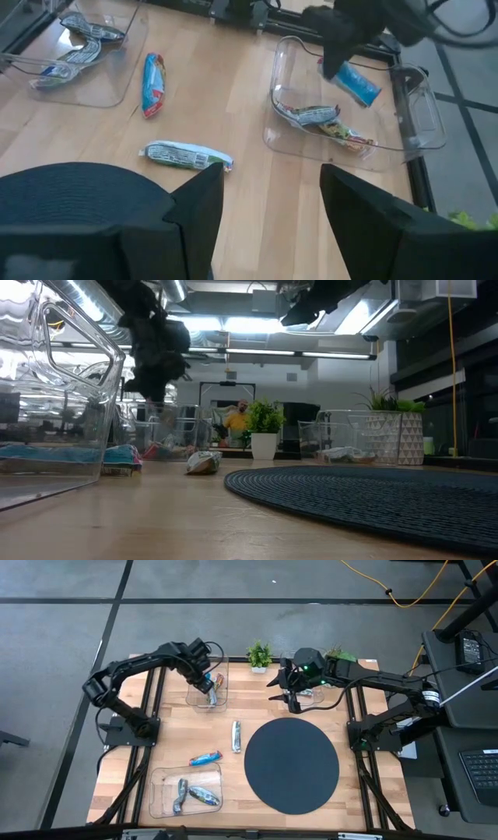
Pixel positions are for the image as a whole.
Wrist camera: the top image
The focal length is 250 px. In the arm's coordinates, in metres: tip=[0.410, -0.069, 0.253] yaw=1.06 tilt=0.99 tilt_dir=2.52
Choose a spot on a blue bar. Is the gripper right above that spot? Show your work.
Blue bar: pixel (358, 84)
Spot straight below the gripper: (222, 271)
Error right in the picture ≈ 0.177 m
Error up in the picture ≈ 0.237 m
Picture right, in the arm's axes = (cos(yaw), sin(yaw)) = (cos(1.06), sin(1.06)) = (0.489, 0.872)
Picture up, in the arm's axes = (-sin(yaw), cos(yaw)) = (-0.872, 0.489)
Move = error right · picture right + error up · picture up = 0.177 · (0.489, 0.872) + 0.237 · (-0.872, 0.489) = (-0.120, 0.270) m
New position = tip + move = (0.410, -0.069) + (-0.120, 0.270) = (0.290, 0.201) m
Distance to move = √((-0.120)² + 0.270²) = 0.295 m
Lined up (within 0.02 m)? 0.295 ≥ 0.02, so no
